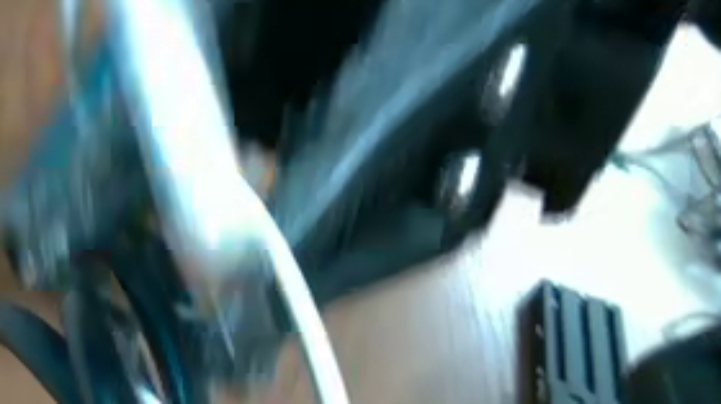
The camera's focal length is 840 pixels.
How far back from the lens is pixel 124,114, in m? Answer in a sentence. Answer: Pixel 124,114 has a depth from the camera of 0.112 m.
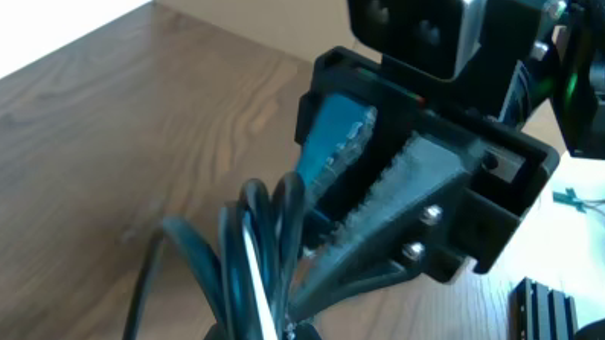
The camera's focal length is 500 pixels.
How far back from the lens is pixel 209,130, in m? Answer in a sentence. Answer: Pixel 209,130 has a depth from the camera of 0.701 m.
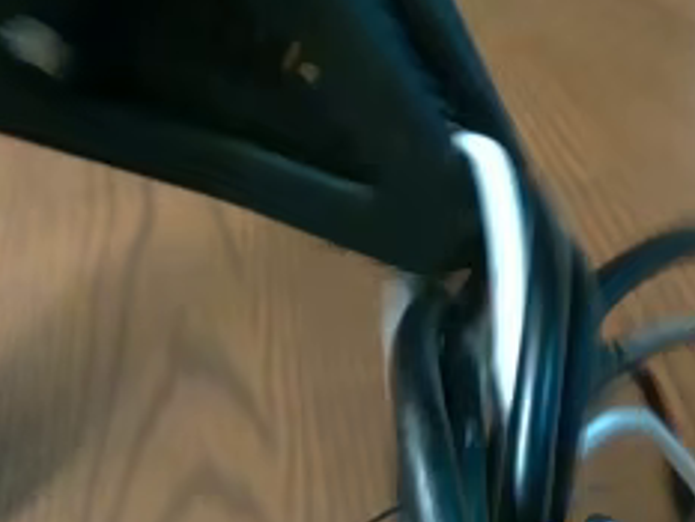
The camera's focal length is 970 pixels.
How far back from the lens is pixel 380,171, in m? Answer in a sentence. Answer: Pixel 380,171 has a depth from the camera of 0.130 m.
